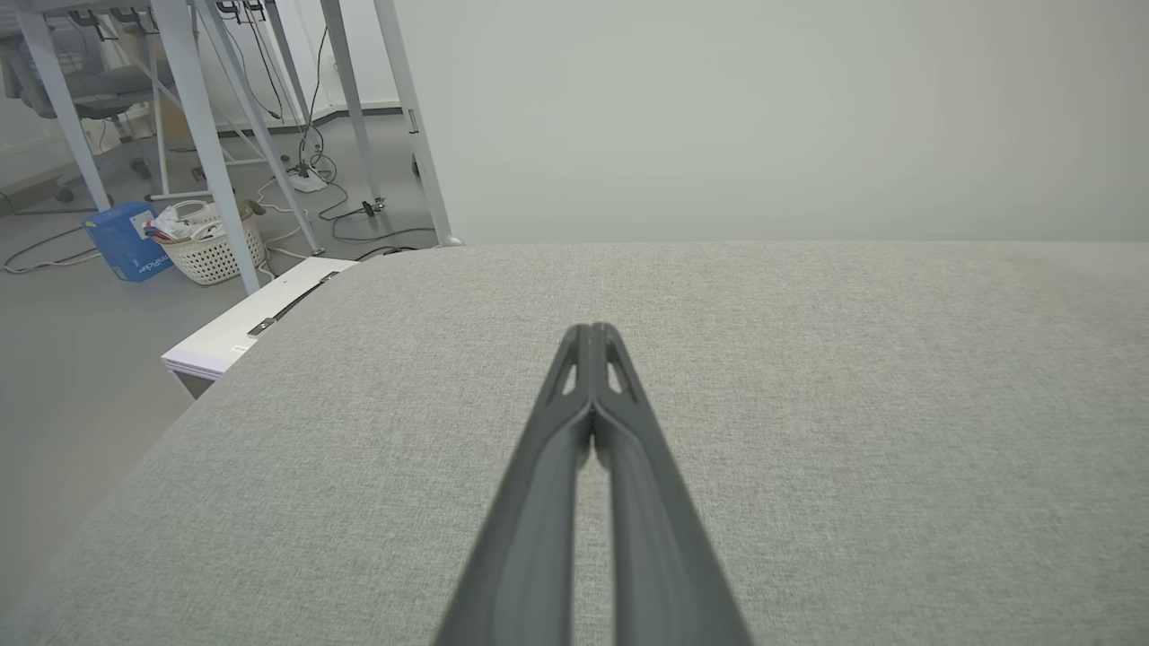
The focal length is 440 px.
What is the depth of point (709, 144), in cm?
61.0
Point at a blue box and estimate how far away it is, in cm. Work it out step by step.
Location: (137, 258)
Endpoints: (113, 206), (144, 279)
Span in pixels = √((144 - 113)² + (279 - 206)²) = 79 px
Actual span ≈ 22.9 cm
Distance from the camera = focal length · actual span / span in pixels = 440 · 22.9 / 79 = 127.5 cm
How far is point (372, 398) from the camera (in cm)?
30.5
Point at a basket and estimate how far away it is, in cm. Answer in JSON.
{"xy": [201, 257], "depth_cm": 120.8}
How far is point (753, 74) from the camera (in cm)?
54.9
